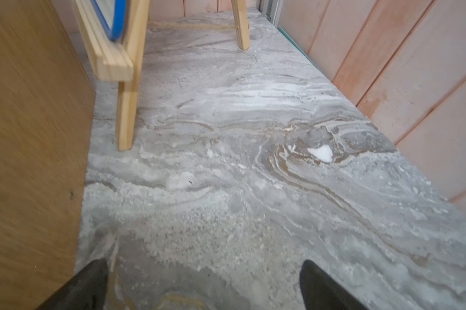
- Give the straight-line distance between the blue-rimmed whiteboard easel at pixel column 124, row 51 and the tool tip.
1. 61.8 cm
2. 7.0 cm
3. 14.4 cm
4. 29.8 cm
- 3
